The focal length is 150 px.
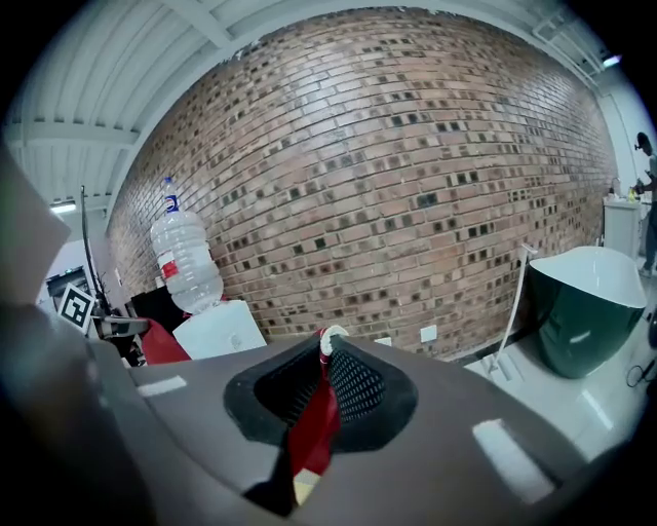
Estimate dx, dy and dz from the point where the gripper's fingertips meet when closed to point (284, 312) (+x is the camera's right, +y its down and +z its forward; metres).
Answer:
(-0.226, 0.238, 0.706)

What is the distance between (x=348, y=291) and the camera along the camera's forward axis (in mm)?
717

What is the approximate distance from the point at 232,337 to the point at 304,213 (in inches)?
24.56

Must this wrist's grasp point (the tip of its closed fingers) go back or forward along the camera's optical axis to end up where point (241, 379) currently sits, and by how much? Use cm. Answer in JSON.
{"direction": "back", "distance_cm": 5.5}

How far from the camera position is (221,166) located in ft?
2.175

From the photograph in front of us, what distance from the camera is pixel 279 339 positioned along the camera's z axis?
2.875 feet

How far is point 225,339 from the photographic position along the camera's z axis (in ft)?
1.729

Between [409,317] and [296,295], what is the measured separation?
1.914 ft

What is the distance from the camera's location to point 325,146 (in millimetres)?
570

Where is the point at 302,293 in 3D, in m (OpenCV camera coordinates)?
(-0.125, 0.168, 0.760)

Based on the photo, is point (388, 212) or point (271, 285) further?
point (271, 285)

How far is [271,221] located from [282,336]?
0.665 meters

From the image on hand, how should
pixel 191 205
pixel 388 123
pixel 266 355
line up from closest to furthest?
pixel 266 355
pixel 388 123
pixel 191 205

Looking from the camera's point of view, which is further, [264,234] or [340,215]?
[264,234]

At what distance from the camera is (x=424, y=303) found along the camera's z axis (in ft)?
2.196

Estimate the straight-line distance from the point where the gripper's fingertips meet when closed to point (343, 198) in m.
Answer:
0.599

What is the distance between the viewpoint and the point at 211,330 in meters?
0.487

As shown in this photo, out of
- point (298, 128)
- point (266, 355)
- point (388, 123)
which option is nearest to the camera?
point (266, 355)

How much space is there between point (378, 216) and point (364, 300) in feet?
1.276

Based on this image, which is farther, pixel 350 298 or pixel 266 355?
pixel 350 298

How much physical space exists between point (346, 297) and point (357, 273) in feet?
0.431

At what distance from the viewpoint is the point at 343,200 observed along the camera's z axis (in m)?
0.619

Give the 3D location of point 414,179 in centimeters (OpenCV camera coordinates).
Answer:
(35.5, -32.9, 54.6)

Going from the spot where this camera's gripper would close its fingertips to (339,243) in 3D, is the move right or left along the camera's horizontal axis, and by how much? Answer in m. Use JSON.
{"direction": "right", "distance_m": 0.059}

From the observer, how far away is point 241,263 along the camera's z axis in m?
0.780

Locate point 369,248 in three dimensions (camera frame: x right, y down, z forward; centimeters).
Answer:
(17.8, -5.0, 65.0)

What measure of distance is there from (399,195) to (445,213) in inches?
8.50
